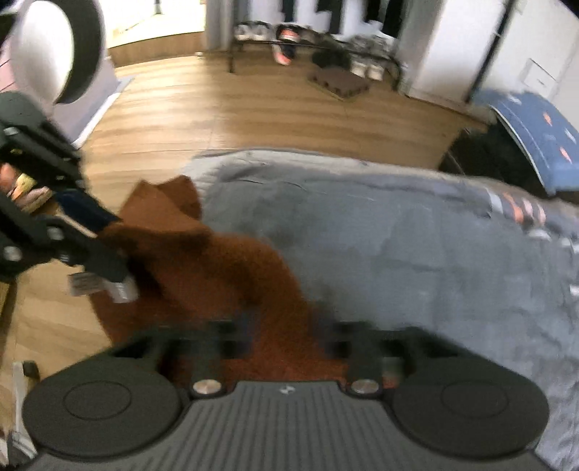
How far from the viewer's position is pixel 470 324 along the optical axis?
0.620ft

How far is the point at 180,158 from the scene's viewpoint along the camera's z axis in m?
0.876

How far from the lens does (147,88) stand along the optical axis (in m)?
1.136

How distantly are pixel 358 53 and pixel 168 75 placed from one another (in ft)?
3.576

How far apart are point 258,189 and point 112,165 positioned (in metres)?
0.917

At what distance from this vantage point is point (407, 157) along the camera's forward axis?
1.011m

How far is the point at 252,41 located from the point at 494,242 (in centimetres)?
153.5

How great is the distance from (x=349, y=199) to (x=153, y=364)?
0.211m

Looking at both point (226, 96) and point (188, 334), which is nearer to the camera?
point (188, 334)

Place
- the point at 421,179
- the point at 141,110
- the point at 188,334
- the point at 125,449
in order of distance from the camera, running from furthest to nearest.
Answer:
the point at 141,110 → the point at 421,179 → the point at 188,334 → the point at 125,449

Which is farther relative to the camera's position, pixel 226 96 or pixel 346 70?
pixel 346 70

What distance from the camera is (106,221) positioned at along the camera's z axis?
128mm

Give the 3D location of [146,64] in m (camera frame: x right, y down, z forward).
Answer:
(-0.937, -1.198, 1.322)

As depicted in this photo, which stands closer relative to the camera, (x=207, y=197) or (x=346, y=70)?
(x=207, y=197)

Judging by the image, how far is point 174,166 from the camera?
85.3cm

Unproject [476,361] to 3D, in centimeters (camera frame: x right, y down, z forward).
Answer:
(5.3, 3.3, 5.7)

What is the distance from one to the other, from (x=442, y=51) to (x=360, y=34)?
1.723 feet

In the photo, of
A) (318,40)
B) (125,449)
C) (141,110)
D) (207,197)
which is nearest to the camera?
(125,449)

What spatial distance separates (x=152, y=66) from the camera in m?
1.302

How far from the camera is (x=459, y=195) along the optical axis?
10.69 inches

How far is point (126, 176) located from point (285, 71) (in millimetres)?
1009

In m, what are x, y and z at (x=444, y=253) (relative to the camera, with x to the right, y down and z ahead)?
(0.146, 0.008, 0.221)

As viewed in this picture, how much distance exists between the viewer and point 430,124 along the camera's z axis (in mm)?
1179
